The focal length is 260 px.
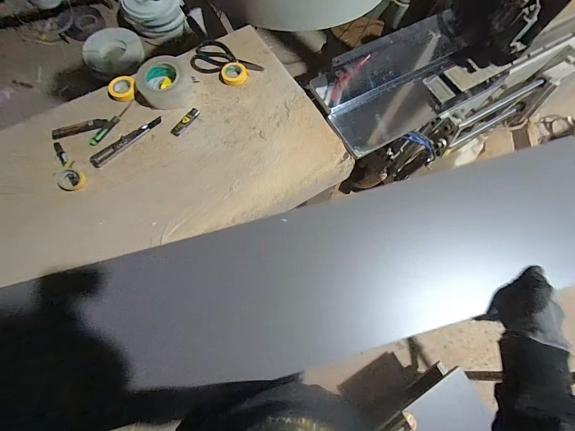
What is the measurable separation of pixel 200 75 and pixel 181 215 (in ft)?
1.270

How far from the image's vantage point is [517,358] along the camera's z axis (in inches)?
15.23

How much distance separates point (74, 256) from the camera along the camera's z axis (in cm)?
105.4

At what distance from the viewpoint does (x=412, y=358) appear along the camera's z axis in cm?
139.9

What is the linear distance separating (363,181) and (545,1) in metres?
0.900

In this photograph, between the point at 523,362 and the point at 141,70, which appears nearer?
the point at 523,362

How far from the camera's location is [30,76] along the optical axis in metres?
1.883

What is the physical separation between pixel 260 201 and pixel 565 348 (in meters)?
0.553

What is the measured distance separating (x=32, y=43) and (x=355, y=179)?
245.1 centimetres

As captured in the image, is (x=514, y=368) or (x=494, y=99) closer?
(x=514, y=368)

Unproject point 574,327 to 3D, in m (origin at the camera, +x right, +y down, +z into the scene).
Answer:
(1.694, 0.658, 1.555)

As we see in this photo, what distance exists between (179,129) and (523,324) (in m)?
0.767

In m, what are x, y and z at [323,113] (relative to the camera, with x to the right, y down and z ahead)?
(0.091, -0.257, 0.667)

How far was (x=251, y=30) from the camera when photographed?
748 mm

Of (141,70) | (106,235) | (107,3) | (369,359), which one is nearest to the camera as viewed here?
(106,235)

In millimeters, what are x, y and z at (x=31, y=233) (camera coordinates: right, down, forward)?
(-836, 60, 863)

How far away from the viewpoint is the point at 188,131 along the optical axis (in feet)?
2.104

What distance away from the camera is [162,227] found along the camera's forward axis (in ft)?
1.844

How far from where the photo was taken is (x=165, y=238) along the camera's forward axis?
1.821 feet

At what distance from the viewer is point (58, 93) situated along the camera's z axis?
2.052 m

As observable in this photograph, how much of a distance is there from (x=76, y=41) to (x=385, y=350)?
3.038 metres

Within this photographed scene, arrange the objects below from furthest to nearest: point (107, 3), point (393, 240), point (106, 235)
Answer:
point (107, 3)
point (393, 240)
point (106, 235)
